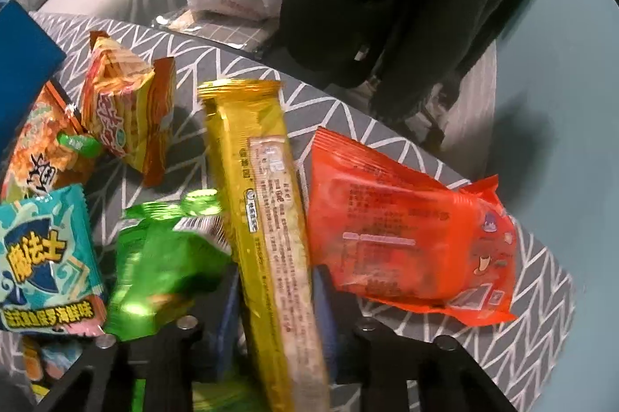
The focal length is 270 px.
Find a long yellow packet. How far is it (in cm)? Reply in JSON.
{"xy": [246, 133], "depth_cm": 11.5}
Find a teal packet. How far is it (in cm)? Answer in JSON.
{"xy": [60, 292], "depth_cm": 12.2}
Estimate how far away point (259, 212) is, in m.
0.110
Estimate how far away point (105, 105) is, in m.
0.120
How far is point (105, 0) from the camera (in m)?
0.599
